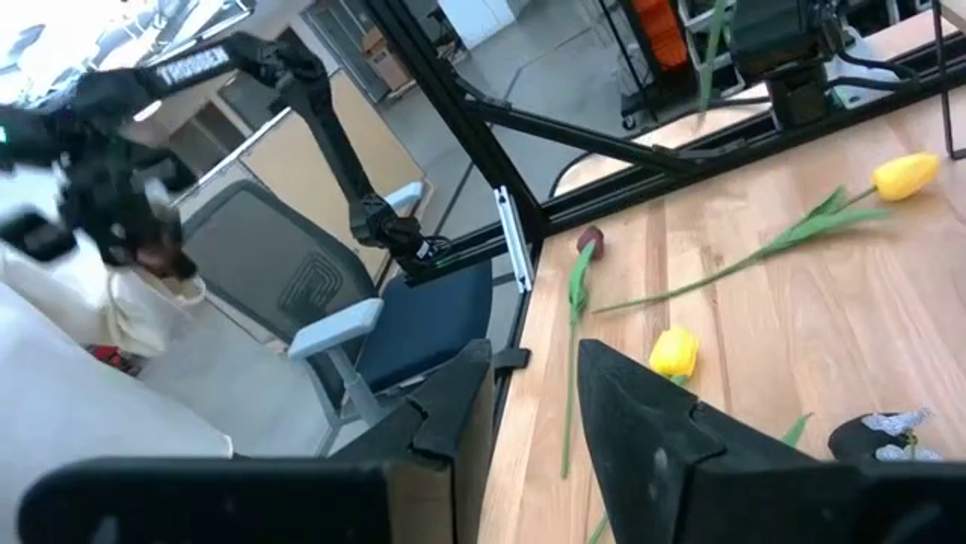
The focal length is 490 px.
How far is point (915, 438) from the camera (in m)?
0.295
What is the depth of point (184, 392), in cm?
396.6
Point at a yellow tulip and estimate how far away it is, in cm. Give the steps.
Location: (910, 171)
Edges: (900, 158), (916, 190)
Apparent size = √((916 - 900)² + (190 - 158)²) = 36 px
True size ≈ 3.2 cm
Depth = focal length · true size / apparent size = 490 · 3.2 / 36 = 43.6 cm
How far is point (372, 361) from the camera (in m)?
1.366
